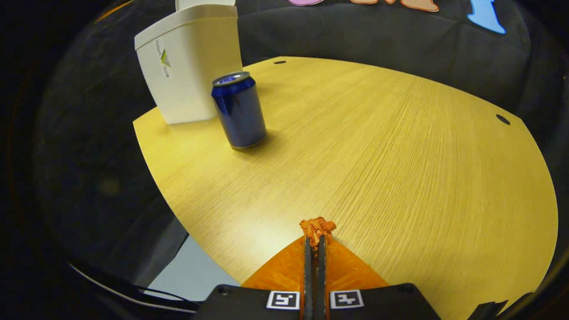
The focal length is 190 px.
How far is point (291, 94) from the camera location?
421 millimetres

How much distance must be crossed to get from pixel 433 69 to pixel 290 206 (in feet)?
2.561

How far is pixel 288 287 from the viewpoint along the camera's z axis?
0.077 metres

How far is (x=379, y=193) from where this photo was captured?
18.9 cm

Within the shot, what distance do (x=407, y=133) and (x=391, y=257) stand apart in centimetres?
22.5

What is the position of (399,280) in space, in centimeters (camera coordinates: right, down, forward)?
(9.5, 11.7, 11.2)

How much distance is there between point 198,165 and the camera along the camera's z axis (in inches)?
10.72

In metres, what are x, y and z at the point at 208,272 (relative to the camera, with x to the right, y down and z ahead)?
(-0.475, 0.716, 0.887)

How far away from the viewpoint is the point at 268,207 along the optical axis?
19.8cm

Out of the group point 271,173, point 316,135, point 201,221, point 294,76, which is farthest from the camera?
point 294,76

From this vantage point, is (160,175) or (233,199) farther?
(160,175)

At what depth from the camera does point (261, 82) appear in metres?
0.530

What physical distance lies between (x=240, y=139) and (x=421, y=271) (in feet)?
0.926

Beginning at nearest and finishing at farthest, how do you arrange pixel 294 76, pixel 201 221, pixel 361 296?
pixel 361 296, pixel 201 221, pixel 294 76

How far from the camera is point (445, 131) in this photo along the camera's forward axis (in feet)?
0.845

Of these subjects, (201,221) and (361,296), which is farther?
(201,221)

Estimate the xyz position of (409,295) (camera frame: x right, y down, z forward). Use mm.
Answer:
(52, 65, 49)

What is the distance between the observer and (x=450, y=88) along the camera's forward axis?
1.443 ft

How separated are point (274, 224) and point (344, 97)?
33.1 cm

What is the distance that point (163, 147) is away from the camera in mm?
335

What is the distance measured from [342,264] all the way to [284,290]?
42 millimetres

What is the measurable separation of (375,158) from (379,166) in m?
0.016
